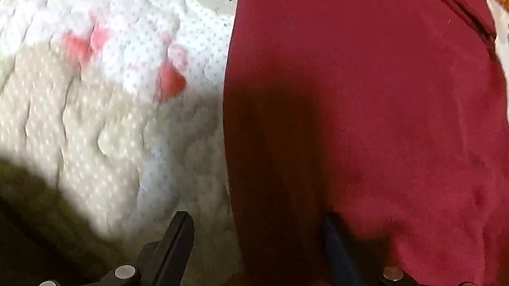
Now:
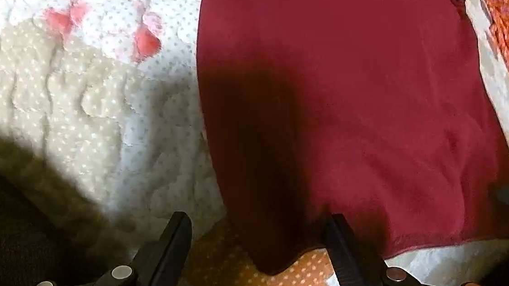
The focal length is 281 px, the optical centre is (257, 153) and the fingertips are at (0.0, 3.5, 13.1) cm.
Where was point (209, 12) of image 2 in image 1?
[239, 45]
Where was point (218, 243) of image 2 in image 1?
out of view
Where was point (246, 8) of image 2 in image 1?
[278, 47]
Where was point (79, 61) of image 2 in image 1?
[97, 94]
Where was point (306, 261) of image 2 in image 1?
out of view
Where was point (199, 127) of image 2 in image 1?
[222, 178]
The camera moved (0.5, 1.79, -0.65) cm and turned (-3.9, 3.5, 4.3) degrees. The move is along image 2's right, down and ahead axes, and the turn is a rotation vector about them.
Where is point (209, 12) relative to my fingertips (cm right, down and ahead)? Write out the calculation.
Match in image 1: (239, 45)
Lens distortion: too large to triangulate
Depth by eye ~ 15.2 cm
Right of the camera ~ -2.9 cm
Down from the camera ~ -8.5 cm
Offset = (right, down, depth) - fingertips = (-2.9, -8.5, 15.2) - (0.0, 3.5, 13.1) = (-2.9, -12.0, 2.1) cm
Would the fingertips close on that exact spot? no
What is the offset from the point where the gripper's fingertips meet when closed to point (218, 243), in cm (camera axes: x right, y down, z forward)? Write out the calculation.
Match in image 1: out of view, so can't triangulate
Depth by eye ~ 14.1 cm
Right of the camera ~ -2.1 cm
Down from the camera ~ 4.7 cm
Offset = (right, down, depth) - fingertips = (-2.1, 4.7, 14.1) - (0.0, 3.5, 13.1) = (-2.1, 1.2, 1.0) cm
Would the fingertips close on that exact spot? maybe
